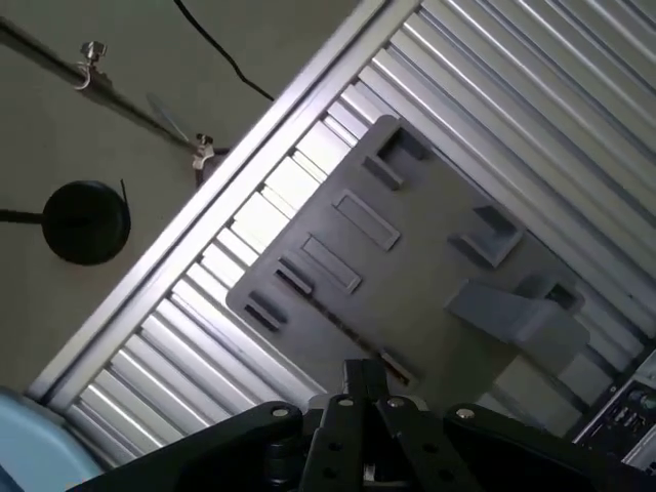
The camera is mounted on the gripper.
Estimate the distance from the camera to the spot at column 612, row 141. 13.3 inches.
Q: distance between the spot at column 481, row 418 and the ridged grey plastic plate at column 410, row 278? 8.7 inches.
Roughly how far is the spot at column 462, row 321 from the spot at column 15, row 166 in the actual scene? 51.0 inches.
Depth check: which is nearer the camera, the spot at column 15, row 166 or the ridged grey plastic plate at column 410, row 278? The ridged grey plastic plate at column 410, row 278.
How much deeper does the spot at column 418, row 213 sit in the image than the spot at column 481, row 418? 8.5 inches.
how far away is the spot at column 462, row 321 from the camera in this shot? 13.2 inches.
